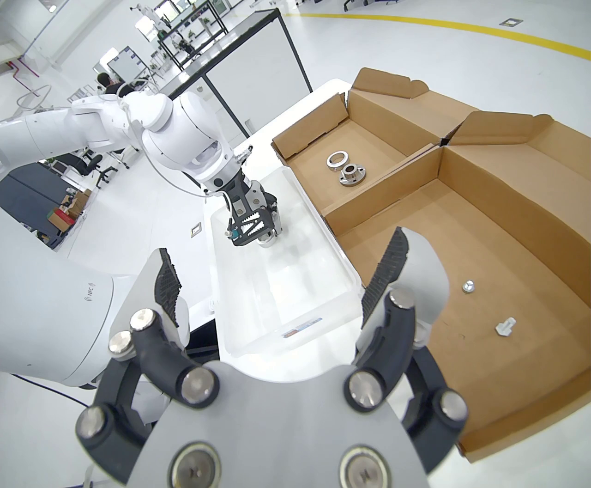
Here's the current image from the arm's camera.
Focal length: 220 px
how far is the flanged hub at (351,173) from the tray at (296,333) in real life
=> 31.8 centimeters.
how far is the spot at (362,44) from the spot at (304,204) in real life
=> 276.4 centimeters.
how far is the spot at (335,254) from the spot at (163,150) in real life
=> 31.3 centimeters.
how far is the spot at (117,182) from the spot at (301,336) in real life
=> 500.9 centimeters.
Checking: how far is the flanged hub at (351,173) from my camera right now?
=> 44.6 centimeters.
